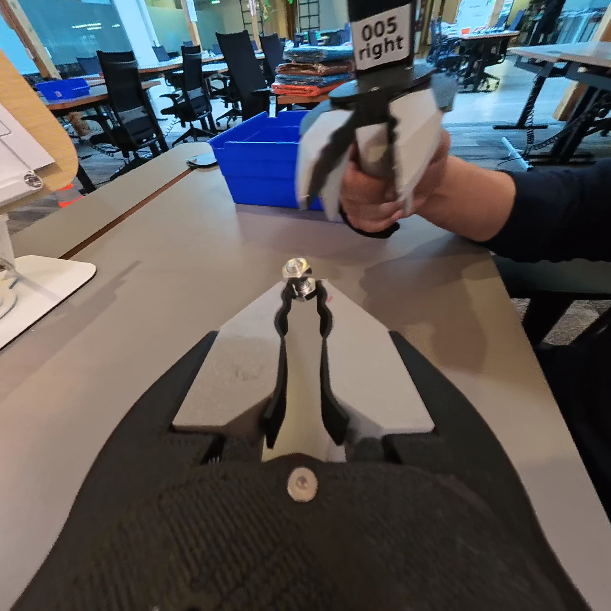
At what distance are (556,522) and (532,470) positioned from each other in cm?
2.6

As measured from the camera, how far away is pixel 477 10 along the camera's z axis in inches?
178.12

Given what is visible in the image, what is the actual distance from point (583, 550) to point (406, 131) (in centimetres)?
24.1

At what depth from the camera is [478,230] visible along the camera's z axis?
0.962ft

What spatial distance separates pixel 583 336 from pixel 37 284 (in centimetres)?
134.3

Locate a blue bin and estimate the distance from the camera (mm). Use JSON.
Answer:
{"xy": [261, 165], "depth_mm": 396}

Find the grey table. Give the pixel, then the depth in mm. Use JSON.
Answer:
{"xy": [185, 251], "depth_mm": 374}

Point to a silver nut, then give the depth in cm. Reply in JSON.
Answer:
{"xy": [296, 268], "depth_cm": 12.4}

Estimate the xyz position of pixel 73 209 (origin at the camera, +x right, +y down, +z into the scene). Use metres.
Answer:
(-0.462, -0.190, 0.510)

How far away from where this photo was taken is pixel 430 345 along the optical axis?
0.234 meters

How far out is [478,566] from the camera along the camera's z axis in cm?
4.0

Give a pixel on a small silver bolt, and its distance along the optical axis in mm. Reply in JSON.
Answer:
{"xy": [303, 292], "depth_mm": 132}

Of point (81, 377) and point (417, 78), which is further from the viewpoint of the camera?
point (81, 377)

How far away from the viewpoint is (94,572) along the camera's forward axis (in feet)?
0.130

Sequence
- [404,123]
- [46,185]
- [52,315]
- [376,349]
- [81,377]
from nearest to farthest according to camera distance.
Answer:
[376,349]
[404,123]
[81,377]
[46,185]
[52,315]

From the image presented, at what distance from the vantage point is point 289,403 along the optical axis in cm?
20.7

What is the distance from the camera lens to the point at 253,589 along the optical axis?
38mm

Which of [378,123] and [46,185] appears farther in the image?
[46,185]

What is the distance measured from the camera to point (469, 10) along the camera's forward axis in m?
4.569

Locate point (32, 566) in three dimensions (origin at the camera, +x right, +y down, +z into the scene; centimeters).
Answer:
(-16.0, 15.3, 15.0)

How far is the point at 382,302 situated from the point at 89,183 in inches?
127.10
